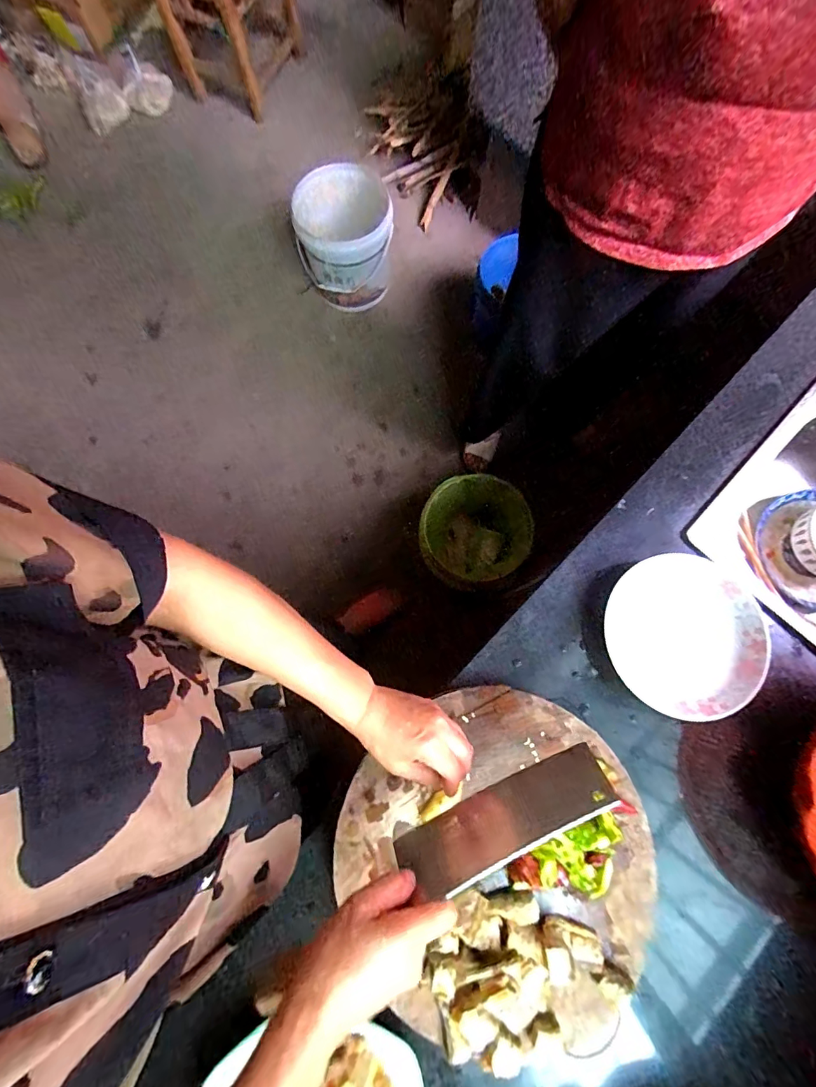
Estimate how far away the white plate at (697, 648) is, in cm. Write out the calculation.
Edge pixels: (686, 553), (687, 723)
Real size: about 19.0 cm
Size in pixels = sqrt((687 - 686)^2 + (723 - 553)^2) = 170 px
Focal length: about 440 px
Distance from the camera = focal length * real size / size in pixels = 440 * 19.0 / 170 = 49.2 cm
